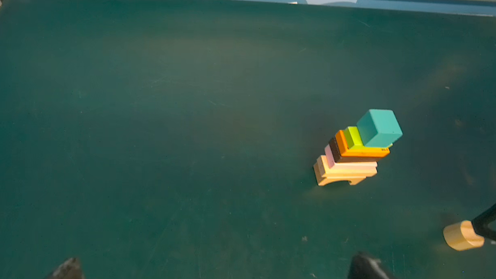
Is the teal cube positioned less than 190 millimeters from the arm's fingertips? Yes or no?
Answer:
No
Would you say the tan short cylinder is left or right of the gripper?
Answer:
Right
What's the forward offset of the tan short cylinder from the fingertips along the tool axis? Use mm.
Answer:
182 millimeters
